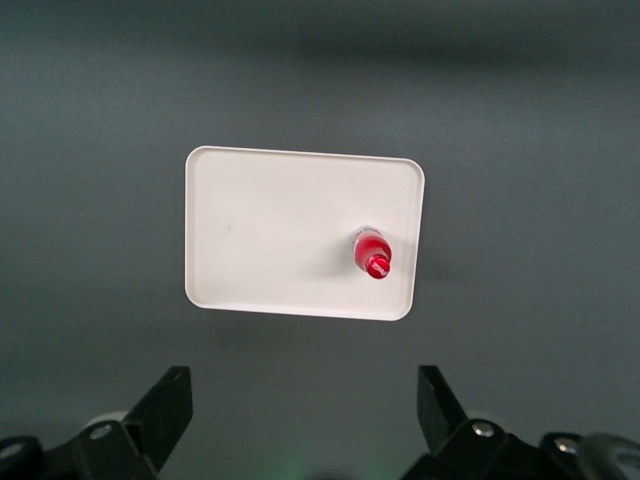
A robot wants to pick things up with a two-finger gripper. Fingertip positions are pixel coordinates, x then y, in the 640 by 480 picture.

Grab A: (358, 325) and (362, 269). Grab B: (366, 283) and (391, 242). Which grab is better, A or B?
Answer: B

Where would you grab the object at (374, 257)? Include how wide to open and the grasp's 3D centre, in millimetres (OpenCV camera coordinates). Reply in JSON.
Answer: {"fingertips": [[359, 285], [387, 234]], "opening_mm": 79, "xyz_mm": [64, 26, 510]}

